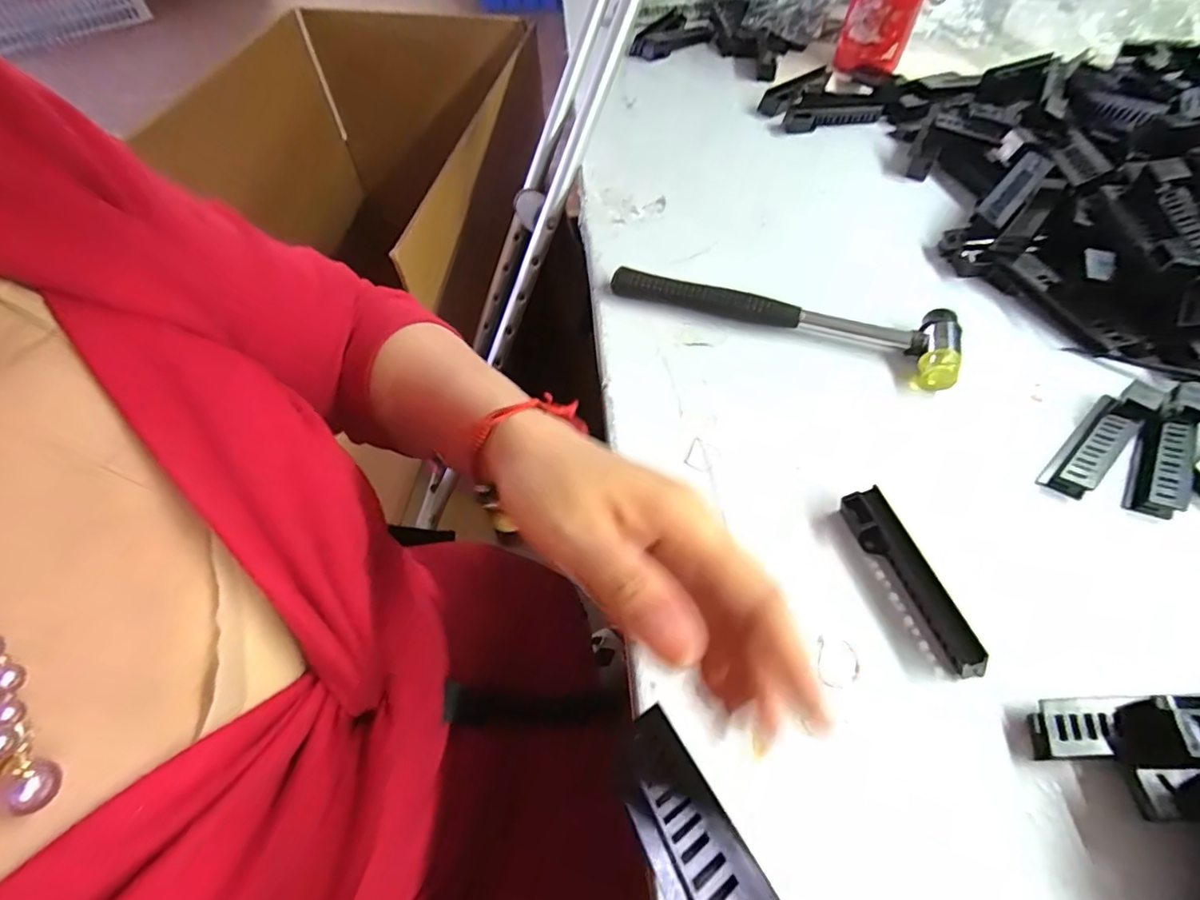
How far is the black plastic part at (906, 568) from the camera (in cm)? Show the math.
Opposite edges: (853, 492), (975, 677)
True span ≈ 11.1 cm
Span in the image = √((975 - 853)² + (677 - 492)²) = 222 px
Focal length ≈ 550 px
Depth = focal length · true span / span in the image = 550 · 11.1 / 222 = 27.5 cm
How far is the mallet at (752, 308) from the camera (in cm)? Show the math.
Opposite edges: (612, 293), (960, 341)
True span ≈ 25.1 cm
Span in the image = √((960 - 612)² + (341 - 293)²) = 351 px
Depth = focal length · true span / span in the image = 550 · 25.1 / 351 = 39.3 cm
